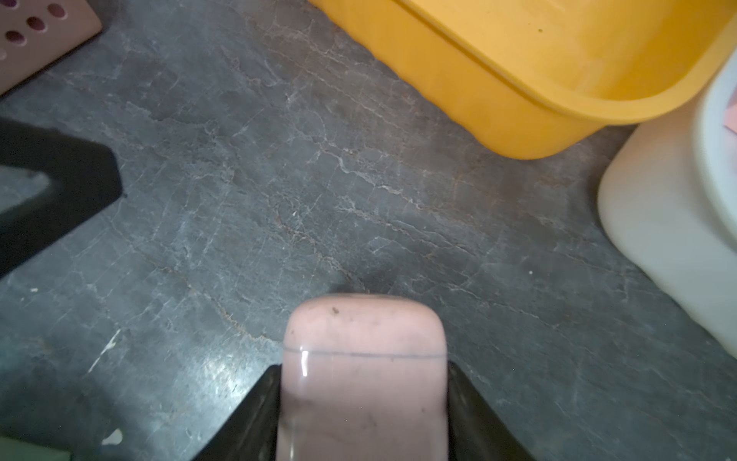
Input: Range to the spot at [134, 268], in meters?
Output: 0.161 m or so.
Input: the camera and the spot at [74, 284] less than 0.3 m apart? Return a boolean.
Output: true
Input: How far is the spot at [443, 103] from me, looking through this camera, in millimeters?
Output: Roughly 161 mm from the viewpoint.
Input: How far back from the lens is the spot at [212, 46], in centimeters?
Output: I'd estimate 19.3 cm.
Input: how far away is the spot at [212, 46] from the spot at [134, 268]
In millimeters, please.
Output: Around 157 mm.
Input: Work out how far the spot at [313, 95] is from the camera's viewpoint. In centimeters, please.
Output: The spot at [313, 95] sits about 18.5 cm away.
